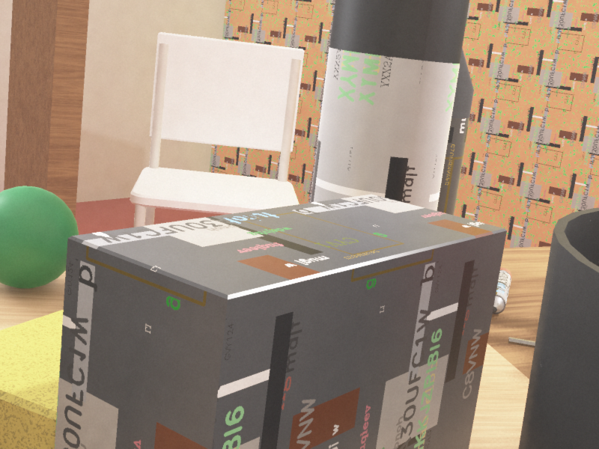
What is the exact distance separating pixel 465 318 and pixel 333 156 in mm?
196

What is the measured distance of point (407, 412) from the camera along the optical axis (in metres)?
0.319

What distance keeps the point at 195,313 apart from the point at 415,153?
0.292 m

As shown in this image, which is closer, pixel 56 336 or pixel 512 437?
pixel 56 336

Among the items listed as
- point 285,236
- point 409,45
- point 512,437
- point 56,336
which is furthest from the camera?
point 409,45

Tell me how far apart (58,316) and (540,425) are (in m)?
0.212

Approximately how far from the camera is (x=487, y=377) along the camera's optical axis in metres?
0.457

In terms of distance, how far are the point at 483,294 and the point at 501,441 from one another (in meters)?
0.078

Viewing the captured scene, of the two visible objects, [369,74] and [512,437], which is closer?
[512,437]

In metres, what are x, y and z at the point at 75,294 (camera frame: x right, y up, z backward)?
(-0.066, -0.020, -0.265)

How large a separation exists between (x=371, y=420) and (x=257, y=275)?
0.081m

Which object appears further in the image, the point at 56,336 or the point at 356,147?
the point at 356,147

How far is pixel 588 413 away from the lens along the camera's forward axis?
0.216 meters

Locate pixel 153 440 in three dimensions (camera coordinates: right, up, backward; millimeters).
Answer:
(-40, -60, -250)

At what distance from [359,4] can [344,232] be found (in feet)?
0.722

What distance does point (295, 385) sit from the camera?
259 mm

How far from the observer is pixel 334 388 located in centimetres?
27.6

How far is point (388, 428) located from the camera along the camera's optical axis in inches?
12.24

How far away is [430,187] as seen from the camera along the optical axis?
51.8cm

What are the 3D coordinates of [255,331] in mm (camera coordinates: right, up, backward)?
(-12, -28, -239)

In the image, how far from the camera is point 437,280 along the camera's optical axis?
1.029 feet

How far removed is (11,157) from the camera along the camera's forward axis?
7.766 ft

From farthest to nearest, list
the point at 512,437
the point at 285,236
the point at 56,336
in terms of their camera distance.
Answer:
the point at 512,437
the point at 56,336
the point at 285,236
